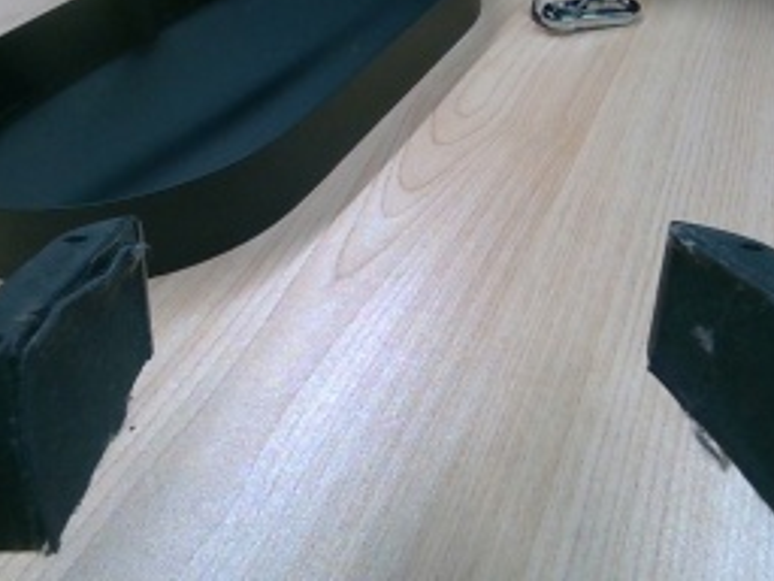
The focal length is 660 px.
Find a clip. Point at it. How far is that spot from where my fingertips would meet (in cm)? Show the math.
Where the fingertips would meet: pixel (391, 261), depth ≈ 11.4 cm
Clip: pixel (597, 10), depth ≈ 31.0 cm
Forward = object depth − fingertip depth = 31.0 − 11.4 = 19.6 cm
Right of the fingertips ≈ 11.4 cm
Down from the fingertips ≈ -10.6 cm
Straight-line distance = √(forward² + right² + down²) = √(19.6² + 11.4² + (-10.6)²) = 25.0 cm
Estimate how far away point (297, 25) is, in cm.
33.1
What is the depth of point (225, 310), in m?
0.185
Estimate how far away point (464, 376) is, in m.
0.161
